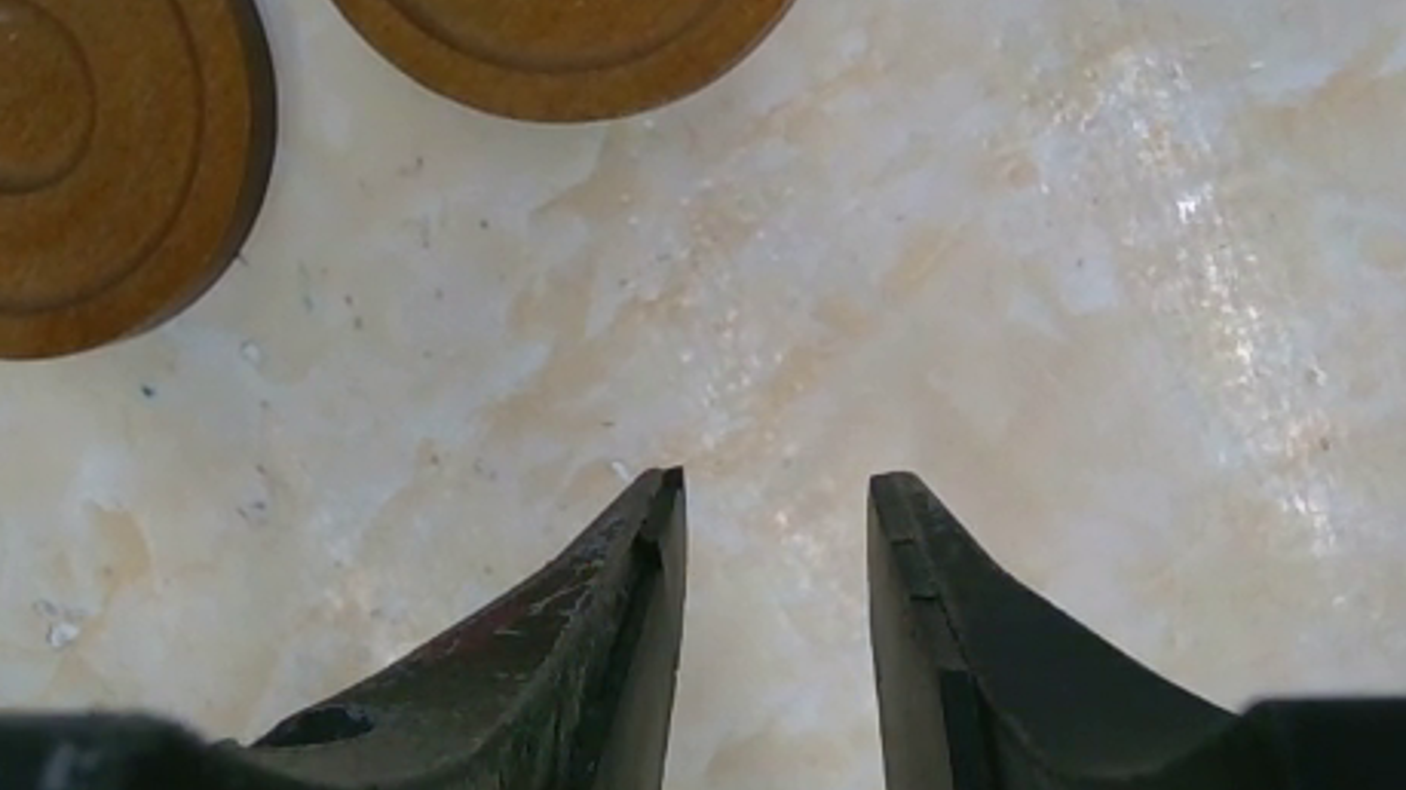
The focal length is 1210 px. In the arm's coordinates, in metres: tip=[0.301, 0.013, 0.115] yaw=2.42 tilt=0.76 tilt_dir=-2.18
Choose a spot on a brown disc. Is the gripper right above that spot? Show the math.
Brown disc: at (47, 56)
Going straight down, the gripper lands at: (833, 366)
Error right in the image ≈ -0.161 m
Error up in the image ≈ 0.062 m
Image right, in the arm's axes = (cos(yaw), sin(yaw)) = (cos(2.42), sin(2.42)) = (-0.751, 0.661)
Image up, in the arm's axes = (-sin(yaw), cos(yaw)) = (-0.661, -0.751)
Move = error right * image right + error up * image up = -0.161 * (-0.751, 0.661) + 0.062 * (-0.661, -0.751) = (0.080, -0.153) m
Goal = tip + move = (0.301, 0.013) + (0.080, -0.153) = (0.381, -0.140) m
Length of the move = sqrt(0.080^2 + (-0.153)^2) = 0.173 m
Lined up (within 0.02 m)? 0.173 >= 0.02, so no
